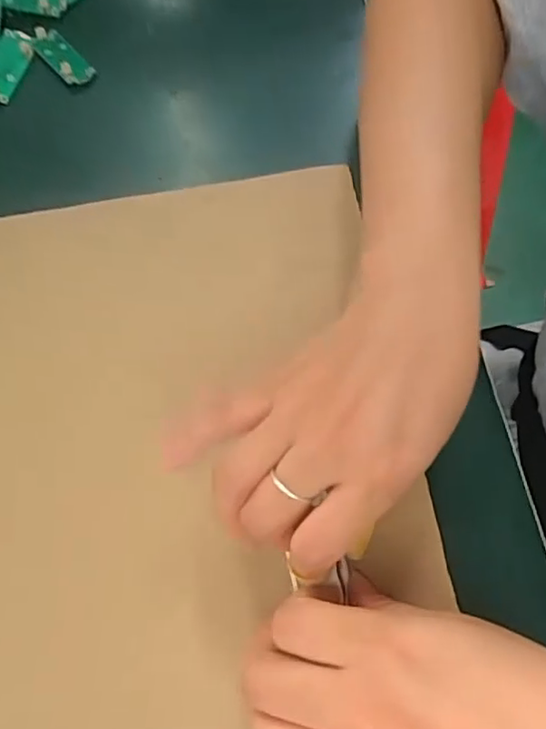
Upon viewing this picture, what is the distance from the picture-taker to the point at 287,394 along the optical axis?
8.78 inches

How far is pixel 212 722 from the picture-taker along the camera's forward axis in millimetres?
225

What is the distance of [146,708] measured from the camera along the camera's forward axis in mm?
232

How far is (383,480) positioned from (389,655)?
0.06 meters

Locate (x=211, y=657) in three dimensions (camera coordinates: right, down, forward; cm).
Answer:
(-2.5, 12.4, 23.8)

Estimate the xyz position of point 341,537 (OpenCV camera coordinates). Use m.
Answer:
(0.025, 0.063, 0.204)

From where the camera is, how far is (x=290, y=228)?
0.33 m

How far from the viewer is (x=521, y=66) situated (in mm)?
285

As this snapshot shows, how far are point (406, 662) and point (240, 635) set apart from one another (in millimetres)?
93

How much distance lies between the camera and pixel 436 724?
0.16m

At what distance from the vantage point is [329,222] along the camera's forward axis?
1.060 ft

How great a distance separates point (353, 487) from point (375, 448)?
0.02 meters

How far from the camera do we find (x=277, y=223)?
329mm

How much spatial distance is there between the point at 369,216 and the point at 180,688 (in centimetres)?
24.5

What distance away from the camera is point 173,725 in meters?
0.23

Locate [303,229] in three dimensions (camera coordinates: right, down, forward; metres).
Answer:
(0.018, -0.071, 0.325)
